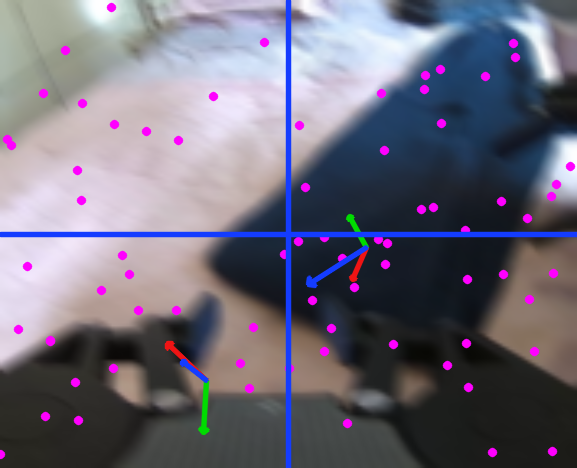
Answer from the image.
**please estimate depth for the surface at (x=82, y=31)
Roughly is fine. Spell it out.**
Fifty-seven inches.

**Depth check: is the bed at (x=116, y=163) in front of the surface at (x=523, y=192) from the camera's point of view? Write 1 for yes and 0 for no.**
0

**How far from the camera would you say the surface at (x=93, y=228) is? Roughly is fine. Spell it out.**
Sixteen inches.

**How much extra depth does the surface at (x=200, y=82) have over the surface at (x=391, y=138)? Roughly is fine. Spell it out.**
Sixteen inches.

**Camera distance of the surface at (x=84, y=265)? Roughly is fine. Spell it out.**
Fourteen inches.

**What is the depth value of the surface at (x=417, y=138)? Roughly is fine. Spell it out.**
Thirteen inches.

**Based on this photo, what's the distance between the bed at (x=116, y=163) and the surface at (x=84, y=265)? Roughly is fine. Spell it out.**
Ten inches.

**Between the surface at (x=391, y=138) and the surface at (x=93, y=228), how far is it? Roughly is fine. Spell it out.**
Fifteen inches.

